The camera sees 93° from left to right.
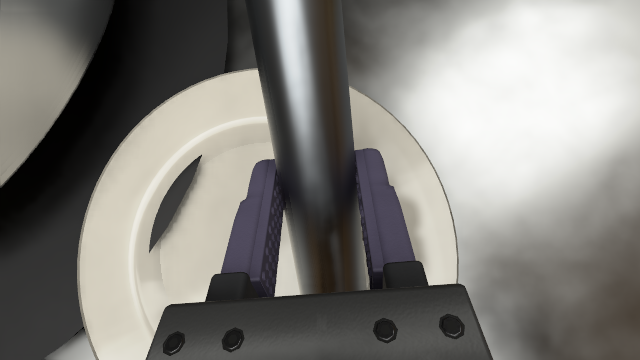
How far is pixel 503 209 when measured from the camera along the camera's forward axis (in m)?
0.20

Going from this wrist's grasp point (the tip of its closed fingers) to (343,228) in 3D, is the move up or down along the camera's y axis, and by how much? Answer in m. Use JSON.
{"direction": "down", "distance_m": 0.024}

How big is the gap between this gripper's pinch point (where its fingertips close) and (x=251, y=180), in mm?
29

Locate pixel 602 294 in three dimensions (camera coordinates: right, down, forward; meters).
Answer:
(0.168, 0.068, 0.182)

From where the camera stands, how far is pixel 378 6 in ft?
0.74

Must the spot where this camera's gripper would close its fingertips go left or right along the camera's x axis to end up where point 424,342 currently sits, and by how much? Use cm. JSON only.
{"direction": "right", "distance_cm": 2.1}

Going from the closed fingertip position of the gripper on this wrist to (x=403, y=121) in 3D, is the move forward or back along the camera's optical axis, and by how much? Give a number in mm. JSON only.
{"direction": "forward", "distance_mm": 80}

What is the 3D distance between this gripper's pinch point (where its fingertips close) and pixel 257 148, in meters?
0.10

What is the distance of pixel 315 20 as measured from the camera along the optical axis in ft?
0.30

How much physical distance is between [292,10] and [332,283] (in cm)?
10.0

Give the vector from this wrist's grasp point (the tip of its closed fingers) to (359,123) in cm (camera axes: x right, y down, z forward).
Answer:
(2.6, -3.1, 6.5)

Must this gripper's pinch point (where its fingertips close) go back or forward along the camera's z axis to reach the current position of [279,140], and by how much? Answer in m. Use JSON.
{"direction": "back", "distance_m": 0.022}

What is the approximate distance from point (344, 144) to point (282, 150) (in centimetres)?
2.2

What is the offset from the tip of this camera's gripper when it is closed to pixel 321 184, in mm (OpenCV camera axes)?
(1, 6, -21)

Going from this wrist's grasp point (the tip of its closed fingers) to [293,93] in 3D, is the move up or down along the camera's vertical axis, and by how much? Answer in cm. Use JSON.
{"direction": "up", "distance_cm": 2.3}

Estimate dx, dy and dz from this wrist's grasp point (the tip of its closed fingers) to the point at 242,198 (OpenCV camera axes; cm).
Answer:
(-5.3, 1.7, 8.0)

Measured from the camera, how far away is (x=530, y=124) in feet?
0.66

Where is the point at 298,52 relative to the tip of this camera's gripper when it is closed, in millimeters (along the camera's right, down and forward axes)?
(-6, -34, -36)

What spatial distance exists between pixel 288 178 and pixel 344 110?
3.2 centimetres

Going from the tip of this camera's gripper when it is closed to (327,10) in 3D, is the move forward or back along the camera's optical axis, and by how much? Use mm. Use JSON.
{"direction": "back", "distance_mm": 37}
